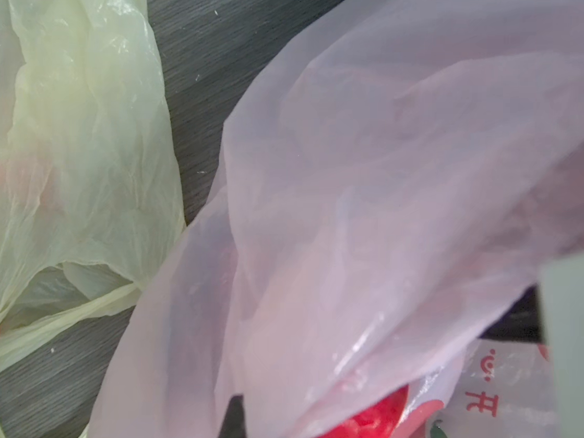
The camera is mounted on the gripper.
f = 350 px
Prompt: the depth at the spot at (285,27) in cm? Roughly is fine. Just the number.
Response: 23

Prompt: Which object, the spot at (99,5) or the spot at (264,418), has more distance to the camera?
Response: spot at (99,5)

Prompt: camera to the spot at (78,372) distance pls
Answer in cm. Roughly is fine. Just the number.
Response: 19

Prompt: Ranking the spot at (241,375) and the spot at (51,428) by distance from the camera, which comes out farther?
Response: spot at (51,428)

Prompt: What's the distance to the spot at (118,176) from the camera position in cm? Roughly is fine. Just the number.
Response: 17

